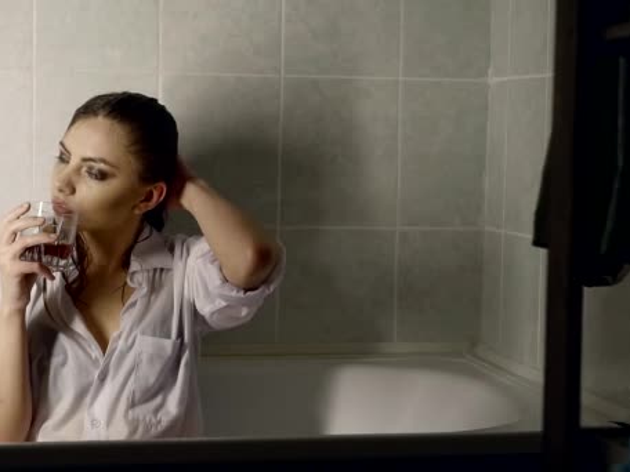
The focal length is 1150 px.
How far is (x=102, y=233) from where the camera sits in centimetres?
194

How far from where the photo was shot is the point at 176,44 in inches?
89.3

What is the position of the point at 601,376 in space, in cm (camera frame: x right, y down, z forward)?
(46, 22, 183)

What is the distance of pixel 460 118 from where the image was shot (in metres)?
2.38

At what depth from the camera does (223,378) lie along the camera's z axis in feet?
7.34

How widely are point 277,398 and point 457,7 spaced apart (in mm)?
879

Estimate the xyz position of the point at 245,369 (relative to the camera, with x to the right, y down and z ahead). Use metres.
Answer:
(-0.14, 0.26, 2.26)

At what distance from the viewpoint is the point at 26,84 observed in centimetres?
223

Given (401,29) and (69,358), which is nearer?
(69,358)

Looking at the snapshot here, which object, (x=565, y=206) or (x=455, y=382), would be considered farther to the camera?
(x=455, y=382)

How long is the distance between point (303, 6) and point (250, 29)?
0.12 m

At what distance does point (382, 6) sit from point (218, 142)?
435 mm

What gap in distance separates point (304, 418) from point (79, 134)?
2.44ft

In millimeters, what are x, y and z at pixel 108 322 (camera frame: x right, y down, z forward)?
(-345, 144, 1921)

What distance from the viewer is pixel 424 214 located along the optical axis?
2.39 metres

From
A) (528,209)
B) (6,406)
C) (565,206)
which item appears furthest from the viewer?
(528,209)

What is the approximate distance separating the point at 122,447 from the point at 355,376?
1.16 m

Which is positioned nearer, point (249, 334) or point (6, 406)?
point (6, 406)

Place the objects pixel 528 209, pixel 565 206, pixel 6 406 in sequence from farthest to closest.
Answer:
pixel 528 209
pixel 6 406
pixel 565 206

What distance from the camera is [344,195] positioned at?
235 centimetres

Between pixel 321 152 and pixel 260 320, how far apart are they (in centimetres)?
37

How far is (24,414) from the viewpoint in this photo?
5.83ft

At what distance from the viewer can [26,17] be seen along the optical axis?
2.21 metres
